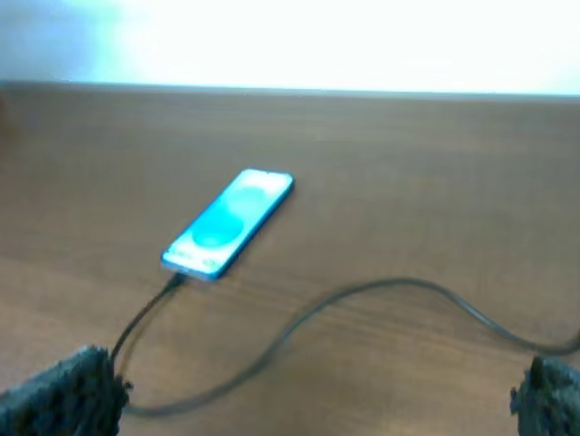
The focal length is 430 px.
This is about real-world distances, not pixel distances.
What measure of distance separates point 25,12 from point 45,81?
146mm

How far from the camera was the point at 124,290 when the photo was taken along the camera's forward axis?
0.427m

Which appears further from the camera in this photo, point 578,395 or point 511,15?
point 511,15

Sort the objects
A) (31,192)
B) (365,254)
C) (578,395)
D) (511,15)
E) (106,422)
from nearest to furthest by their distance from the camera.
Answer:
(578,395)
(106,422)
(365,254)
(511,15)
(31,192)

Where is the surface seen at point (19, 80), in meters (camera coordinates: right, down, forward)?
(-0.582, -0.297, 0.967)

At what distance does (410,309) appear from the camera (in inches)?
13.72

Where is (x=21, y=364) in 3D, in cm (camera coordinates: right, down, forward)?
(-22.7, 12.5, 38.2)

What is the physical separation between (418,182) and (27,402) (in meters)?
0.443

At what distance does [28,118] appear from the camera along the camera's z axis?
0.802 metres

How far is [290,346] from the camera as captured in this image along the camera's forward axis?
34.4cm

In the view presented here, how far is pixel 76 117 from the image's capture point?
0.771 meters

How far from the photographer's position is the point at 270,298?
1.266ft

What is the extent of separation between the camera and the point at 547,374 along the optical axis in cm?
8.2

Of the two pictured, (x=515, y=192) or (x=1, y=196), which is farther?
(x=1, y=196)

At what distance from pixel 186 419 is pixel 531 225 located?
341 mm

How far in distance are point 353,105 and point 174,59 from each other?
1.131 ft

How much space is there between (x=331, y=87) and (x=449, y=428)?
538 millimetres

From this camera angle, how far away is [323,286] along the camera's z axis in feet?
1.258

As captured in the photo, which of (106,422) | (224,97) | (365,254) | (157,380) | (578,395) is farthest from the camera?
(224,97)

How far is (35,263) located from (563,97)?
680 mm

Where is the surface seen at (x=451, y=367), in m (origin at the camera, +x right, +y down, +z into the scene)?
(0.117, 0.108, 0.303)

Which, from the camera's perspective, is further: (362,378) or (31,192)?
(31,192)

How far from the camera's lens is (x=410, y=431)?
27.7 centimetres
